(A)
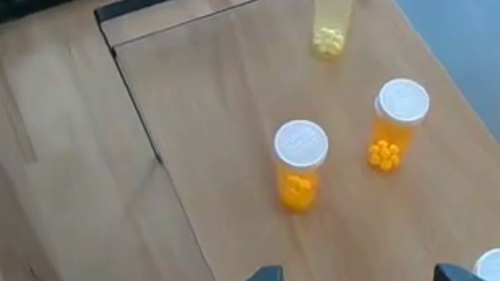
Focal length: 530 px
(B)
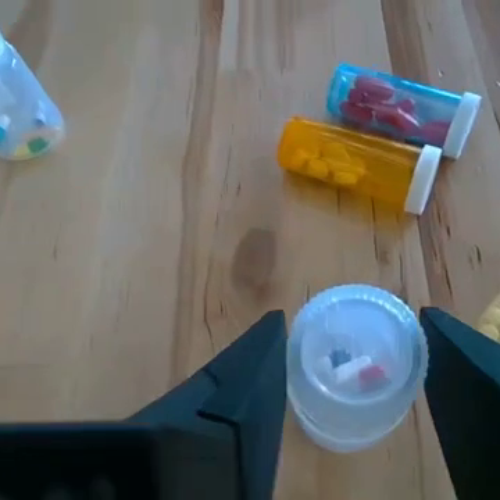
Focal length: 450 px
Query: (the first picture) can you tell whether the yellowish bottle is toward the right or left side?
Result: Right
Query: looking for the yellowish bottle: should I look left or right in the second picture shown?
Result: Right
